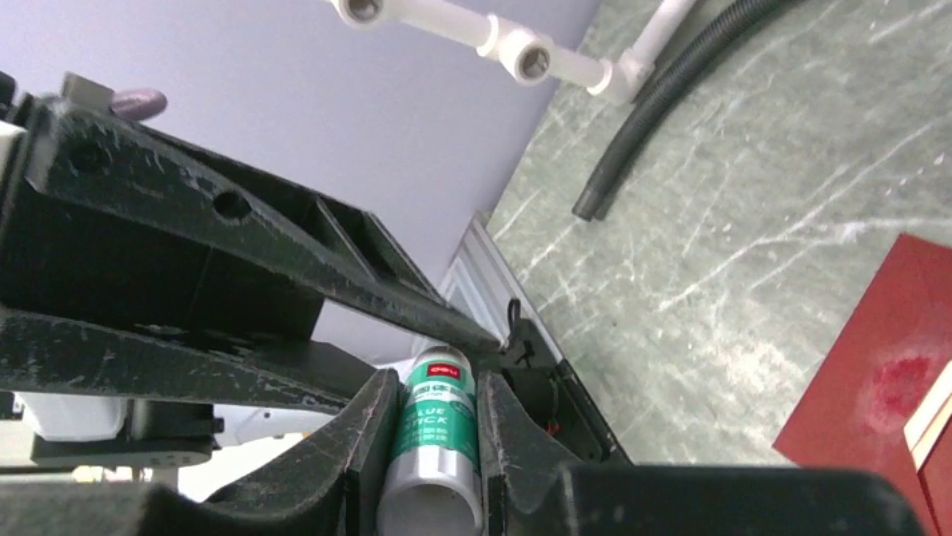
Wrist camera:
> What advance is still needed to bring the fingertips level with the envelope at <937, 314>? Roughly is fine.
14 cm
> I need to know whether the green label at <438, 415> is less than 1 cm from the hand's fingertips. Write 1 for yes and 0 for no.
0
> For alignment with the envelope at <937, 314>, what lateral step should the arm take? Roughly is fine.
28 cm right
